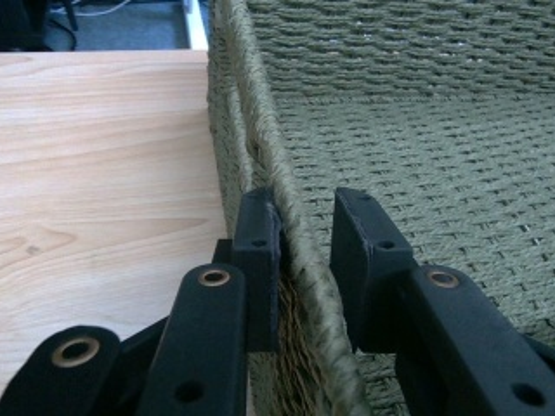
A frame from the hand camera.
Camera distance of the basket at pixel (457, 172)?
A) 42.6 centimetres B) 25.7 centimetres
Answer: B
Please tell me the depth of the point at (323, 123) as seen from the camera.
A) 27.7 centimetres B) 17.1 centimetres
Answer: A
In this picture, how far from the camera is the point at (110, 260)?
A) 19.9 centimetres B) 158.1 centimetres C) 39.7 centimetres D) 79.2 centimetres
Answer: A
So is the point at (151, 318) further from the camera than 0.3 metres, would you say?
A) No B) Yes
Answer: A
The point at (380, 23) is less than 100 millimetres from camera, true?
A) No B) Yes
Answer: A
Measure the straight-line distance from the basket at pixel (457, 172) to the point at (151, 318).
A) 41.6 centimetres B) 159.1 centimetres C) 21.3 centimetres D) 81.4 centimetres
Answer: C
